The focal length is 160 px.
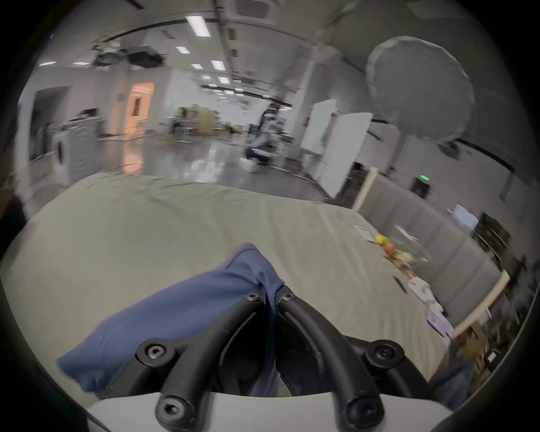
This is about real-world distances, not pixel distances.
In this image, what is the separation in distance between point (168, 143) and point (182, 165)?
248.9 centimetres

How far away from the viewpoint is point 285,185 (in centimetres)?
300.8

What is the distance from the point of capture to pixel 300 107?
475.0cm

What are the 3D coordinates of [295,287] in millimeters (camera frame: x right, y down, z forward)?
(71, 196, 417)

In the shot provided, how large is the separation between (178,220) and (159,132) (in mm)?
6712

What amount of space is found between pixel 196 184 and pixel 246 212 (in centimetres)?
36.9

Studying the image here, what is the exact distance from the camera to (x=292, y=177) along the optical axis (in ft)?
12.129

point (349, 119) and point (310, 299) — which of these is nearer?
point (310, 299)

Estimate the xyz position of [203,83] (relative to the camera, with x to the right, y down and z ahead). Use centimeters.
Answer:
(-282.7, -565.5, 486.7)

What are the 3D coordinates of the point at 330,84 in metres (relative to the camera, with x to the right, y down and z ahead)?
(2.244, -4.979, 4.405)

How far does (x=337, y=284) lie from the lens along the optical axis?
46.4cm

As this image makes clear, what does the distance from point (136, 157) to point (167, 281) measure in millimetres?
3637

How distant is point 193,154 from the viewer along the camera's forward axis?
3437mm

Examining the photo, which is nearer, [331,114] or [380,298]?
[380,298]

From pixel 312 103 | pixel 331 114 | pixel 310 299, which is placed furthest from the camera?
pixel 312 103

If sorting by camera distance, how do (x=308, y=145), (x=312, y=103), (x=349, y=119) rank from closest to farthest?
(x=349, y=119)
(x=308, y=145)
(x=312, y=103)

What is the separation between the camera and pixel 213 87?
5075 millimetres

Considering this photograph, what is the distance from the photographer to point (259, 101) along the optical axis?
5740 millimetres

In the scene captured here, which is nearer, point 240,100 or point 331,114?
point 331,114

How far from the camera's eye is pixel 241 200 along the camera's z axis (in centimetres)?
78.6

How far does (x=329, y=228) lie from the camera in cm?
79.1

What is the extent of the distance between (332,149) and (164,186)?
11.018 feet

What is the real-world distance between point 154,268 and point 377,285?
2.424ft
